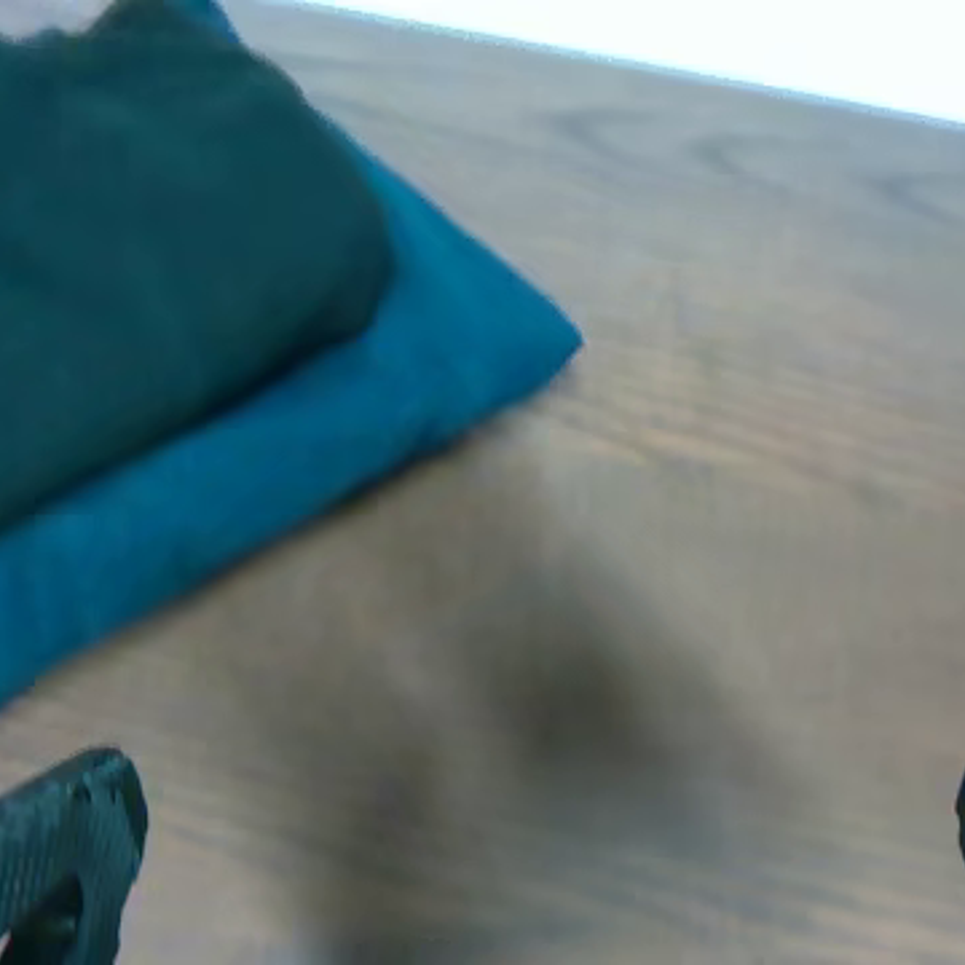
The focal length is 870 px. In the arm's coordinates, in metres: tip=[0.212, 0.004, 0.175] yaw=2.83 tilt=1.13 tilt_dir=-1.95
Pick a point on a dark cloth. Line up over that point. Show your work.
Dark cloth: at (41, 237)
Spot straight below the gripper: below the image
Gap right in the image ≈ -0.123 m
Gap up in the image ≈ 0.153 m
Image right, in the arm's axes = (cos(yaw), sin(yaw)) = (cos(2.83), sin(2.83)) = (-0.952, 0.307)
Image up, in the arm's axes = (-sin(yaw), cos(yaw)) = (-0.307, -0.952)
Move = gap right × image right + gap up × image up = -0.123 × (-0.952, 0.307) + 0.153 × (-0.307, -0.952) = (0.070, -0.183) m
Target = tip + move = (0.212, 0.004) + (0.070, -0.183) = (0.282, -0.179) m
Length of the move = √(0.070² + (-0.183)²) = 0.196 m
Lined up before the move (within 0.02 m)? 0.196 ≥ 0.02, so no
